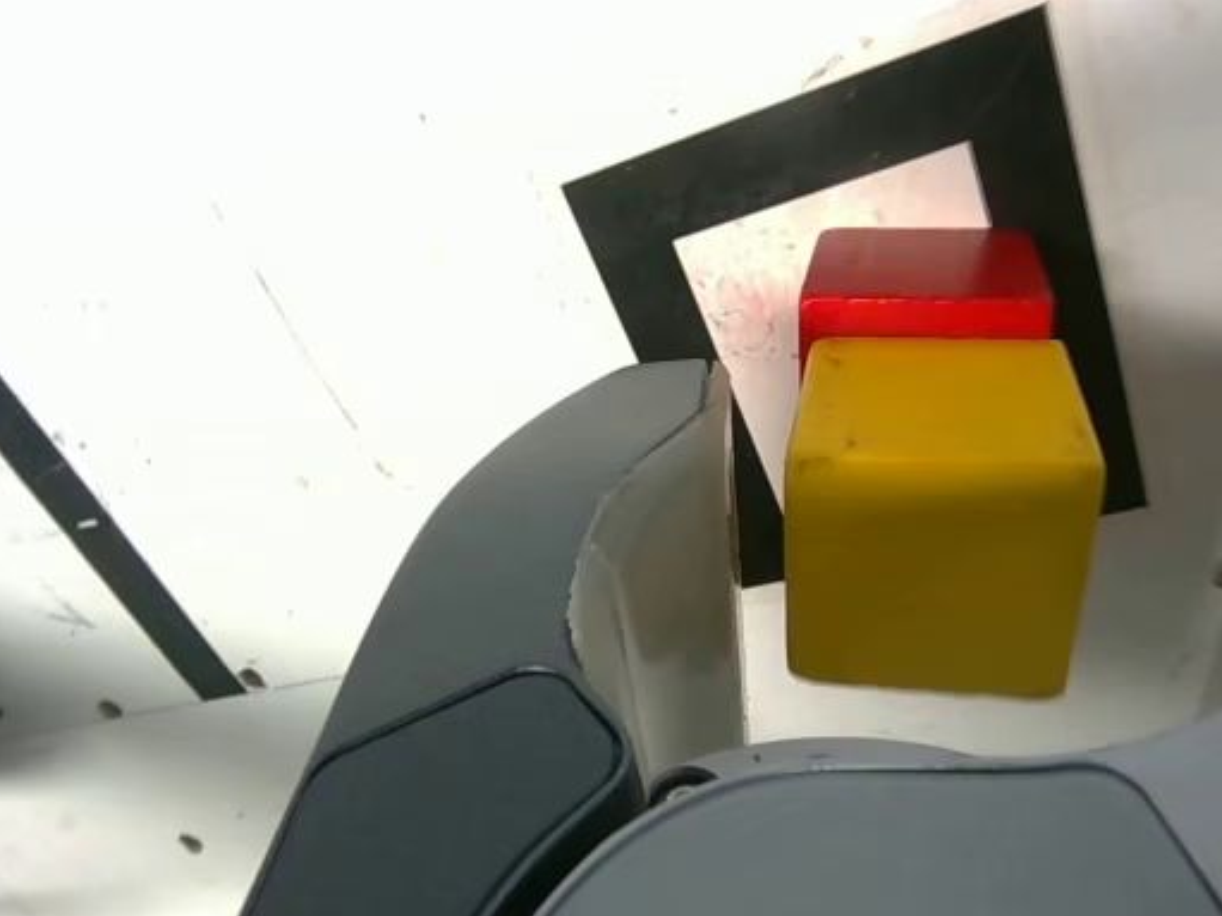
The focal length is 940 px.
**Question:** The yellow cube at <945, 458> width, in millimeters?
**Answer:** 39 millimeters

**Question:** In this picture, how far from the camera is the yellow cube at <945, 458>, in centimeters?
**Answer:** 12.0 centimeters

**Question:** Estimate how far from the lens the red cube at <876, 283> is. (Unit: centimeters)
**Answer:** 15.7 centimeters

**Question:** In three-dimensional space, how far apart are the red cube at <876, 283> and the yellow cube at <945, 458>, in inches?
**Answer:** 1.9 inches

